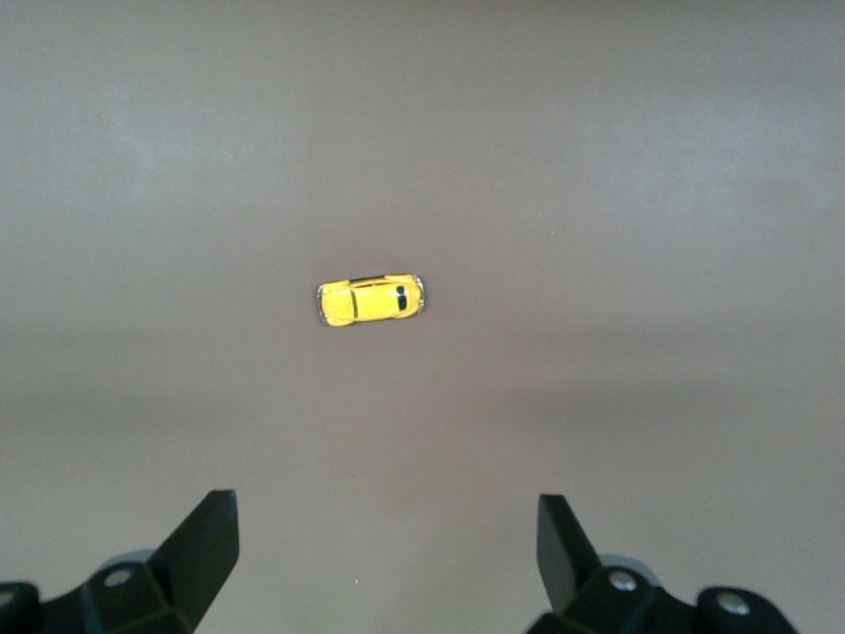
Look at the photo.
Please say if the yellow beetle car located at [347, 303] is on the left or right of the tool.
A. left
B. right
A.

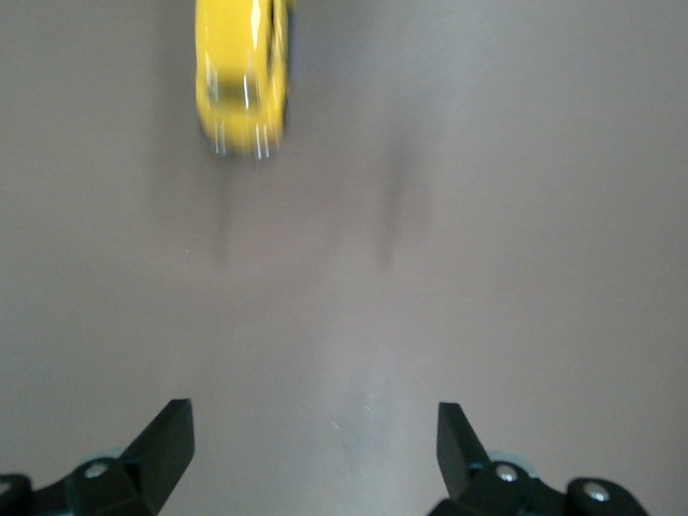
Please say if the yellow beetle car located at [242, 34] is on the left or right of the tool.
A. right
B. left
B.

